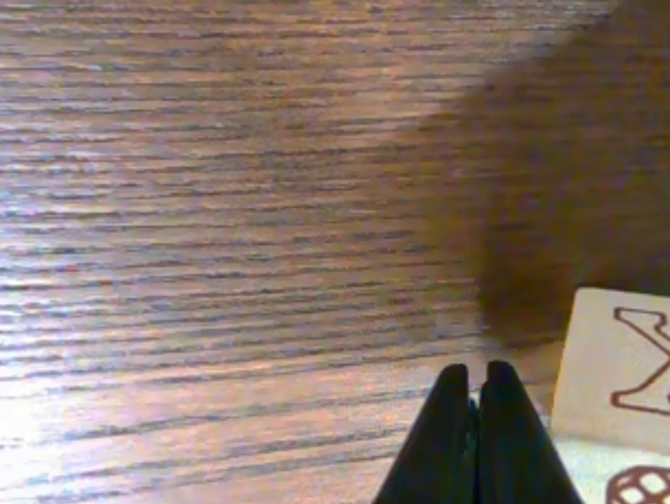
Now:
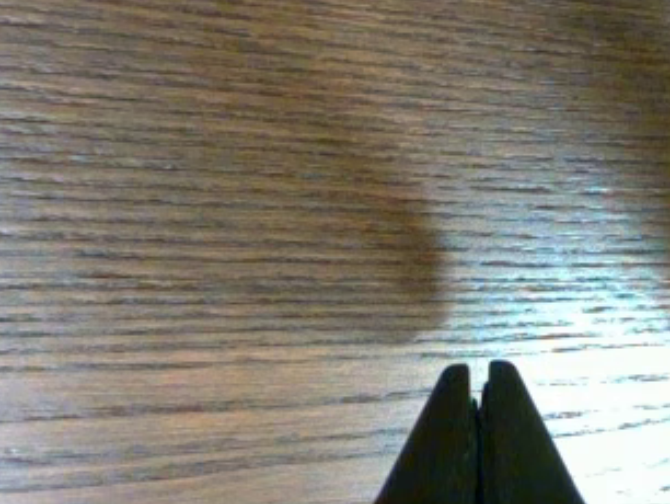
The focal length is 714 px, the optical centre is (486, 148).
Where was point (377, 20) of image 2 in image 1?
[3, 22]
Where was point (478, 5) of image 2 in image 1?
out of view
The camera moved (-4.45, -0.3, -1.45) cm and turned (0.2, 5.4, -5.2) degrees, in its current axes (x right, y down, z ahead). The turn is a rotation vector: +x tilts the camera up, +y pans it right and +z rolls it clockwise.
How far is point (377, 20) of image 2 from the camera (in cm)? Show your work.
Same point in image 1: (3, 22)
Lens distortion: small
With the camera's turn undone = (3, 22) rotated by (-0.2, -5.4, 5.2) degrees = (-87, -34)
Disparity in x = -87 - 377 = -464 px
Pixels from centre = -87 - 486 = -573 px
Depth = (focal length * move right - pixels from centre * move ahead) / disparity = (714 * (-4.45) - (-573) * (-1.45)) / (-464) = (-3177.3 - 830.85) / (-464) = -4008.15 / (-464) = 8.6 cm
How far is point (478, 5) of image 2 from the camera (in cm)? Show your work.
Same point in image 1: out of view, so can't triangulate
Depth by eye ~ 8.8 cm
